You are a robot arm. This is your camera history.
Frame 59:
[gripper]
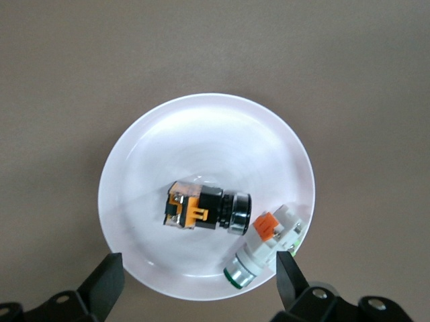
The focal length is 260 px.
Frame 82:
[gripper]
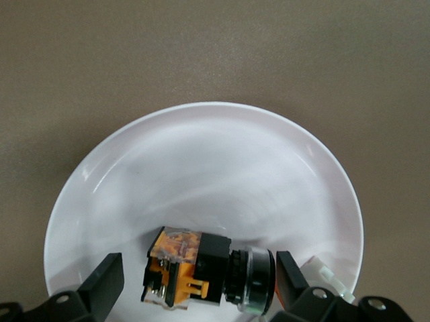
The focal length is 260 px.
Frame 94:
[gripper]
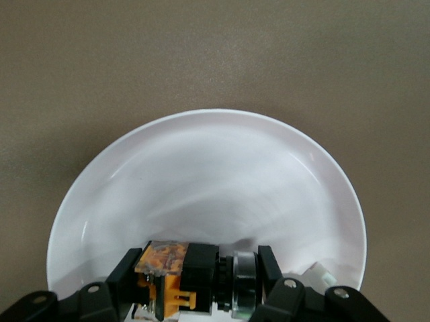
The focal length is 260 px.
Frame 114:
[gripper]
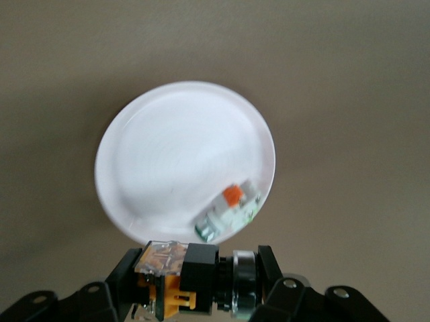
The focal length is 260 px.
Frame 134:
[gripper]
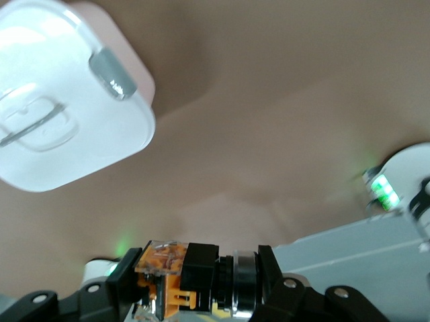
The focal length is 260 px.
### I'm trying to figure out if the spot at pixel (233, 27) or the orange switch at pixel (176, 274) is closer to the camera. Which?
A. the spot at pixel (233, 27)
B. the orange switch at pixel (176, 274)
B

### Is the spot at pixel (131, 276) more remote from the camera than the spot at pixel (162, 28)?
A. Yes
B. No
B

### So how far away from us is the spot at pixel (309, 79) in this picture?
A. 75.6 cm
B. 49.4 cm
B

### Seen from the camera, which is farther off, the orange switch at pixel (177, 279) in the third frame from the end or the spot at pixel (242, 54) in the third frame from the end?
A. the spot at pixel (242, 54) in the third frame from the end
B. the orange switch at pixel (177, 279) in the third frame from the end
A

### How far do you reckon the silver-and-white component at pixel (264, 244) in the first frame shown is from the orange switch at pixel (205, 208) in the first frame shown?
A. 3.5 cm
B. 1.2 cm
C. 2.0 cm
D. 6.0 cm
D

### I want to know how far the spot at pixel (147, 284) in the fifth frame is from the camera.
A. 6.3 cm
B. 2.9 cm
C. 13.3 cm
C

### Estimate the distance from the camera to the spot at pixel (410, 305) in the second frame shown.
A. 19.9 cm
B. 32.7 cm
A

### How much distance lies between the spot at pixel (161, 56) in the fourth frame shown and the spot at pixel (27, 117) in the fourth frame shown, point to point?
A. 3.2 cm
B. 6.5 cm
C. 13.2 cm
C

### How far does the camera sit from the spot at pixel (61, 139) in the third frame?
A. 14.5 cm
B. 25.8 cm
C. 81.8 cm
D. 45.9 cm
A

